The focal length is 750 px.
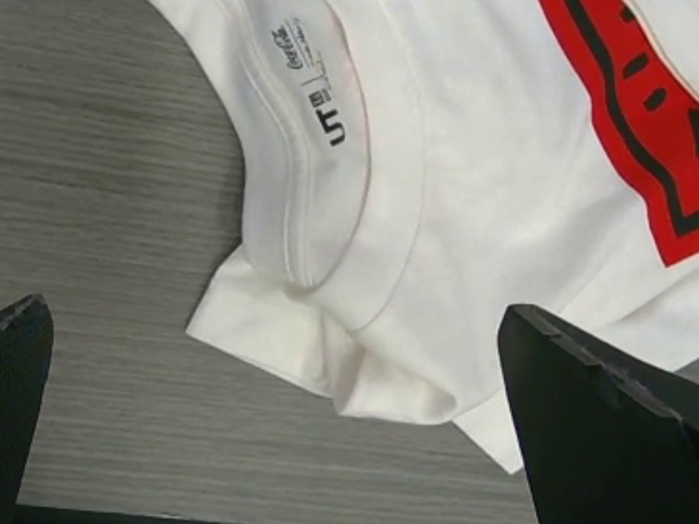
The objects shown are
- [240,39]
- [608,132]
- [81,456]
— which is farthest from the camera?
[608,132]

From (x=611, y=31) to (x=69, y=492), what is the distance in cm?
29.3

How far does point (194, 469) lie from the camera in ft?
1.012

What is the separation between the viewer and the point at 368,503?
329mm

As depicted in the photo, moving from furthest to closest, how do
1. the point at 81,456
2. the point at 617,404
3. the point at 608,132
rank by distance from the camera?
the point at 608,132, the point at 81,456, the point at 617,404

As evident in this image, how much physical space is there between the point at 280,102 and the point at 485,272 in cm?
10.7

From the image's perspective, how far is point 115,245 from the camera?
288 millimetres

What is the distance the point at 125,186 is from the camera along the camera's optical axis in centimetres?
28.6

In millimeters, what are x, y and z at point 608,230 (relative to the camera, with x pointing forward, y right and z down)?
(315, 105, -13)

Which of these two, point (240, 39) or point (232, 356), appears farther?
point (232, 356)

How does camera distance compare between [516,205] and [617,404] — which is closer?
[617,404]

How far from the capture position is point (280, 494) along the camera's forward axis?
31.9 cm

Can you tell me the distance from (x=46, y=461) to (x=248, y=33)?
0.607 feet

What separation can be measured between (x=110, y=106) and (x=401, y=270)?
0.127 metres

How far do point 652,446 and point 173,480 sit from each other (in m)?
0.248

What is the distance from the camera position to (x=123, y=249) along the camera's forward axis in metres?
0.289

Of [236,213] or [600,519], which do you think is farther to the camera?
[236,213]

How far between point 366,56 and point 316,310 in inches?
4.05

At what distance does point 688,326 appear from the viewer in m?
0.344

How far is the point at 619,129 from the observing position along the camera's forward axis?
1.062 feet

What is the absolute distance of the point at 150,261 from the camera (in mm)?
292

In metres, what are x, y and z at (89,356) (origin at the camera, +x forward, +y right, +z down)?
(0.292, -0.103, 0.037)

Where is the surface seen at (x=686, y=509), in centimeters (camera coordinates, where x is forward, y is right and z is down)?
(8.8, 3.8, 2.8)
